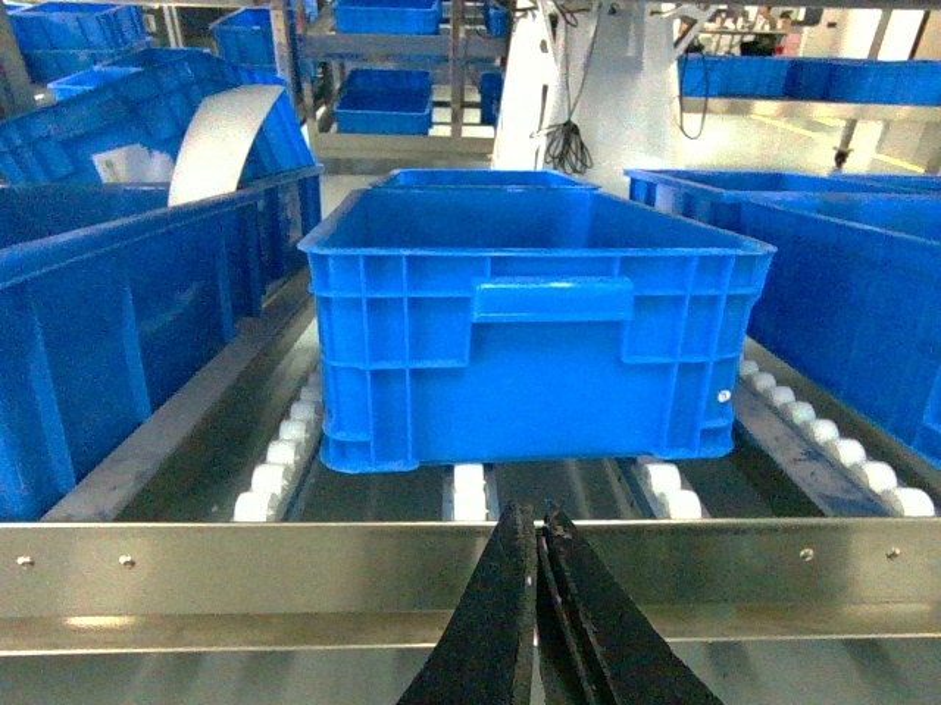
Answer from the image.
> Still short of the big blue container seen at 125,290 after the jaws advance 25 cm straight ahead?
Yes.
> Does the end effector need a leftward or rightward shift to align with the big blue container seen at 125,290?
Left.
> How far do the arm's fingertips sit from the large blue container seen at 524,323, in centimeters?
30 cm.
